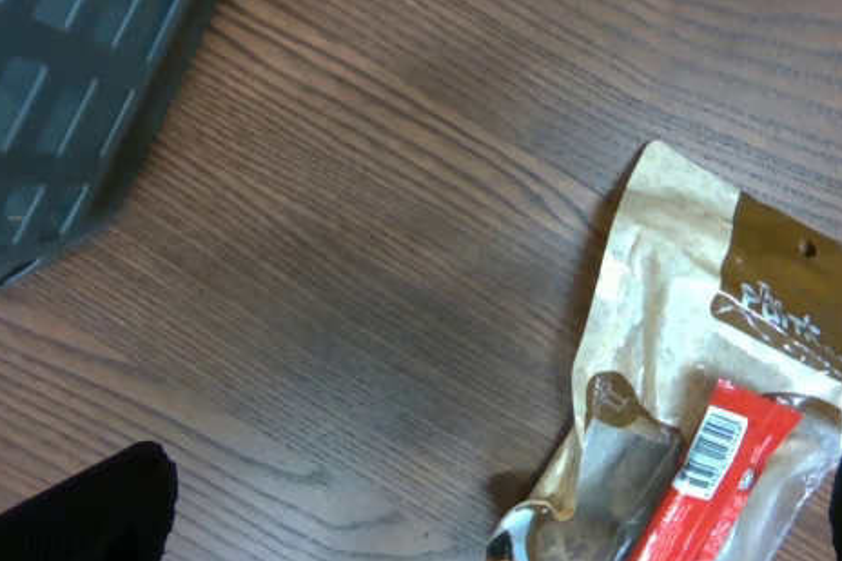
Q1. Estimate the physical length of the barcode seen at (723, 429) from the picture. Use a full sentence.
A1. Measured end to end, the barcode seen at (723, 429) is approximately 32 mm.

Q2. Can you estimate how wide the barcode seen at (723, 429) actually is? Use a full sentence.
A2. The true width of the barcode seen at (723, 429) is 16 mm.

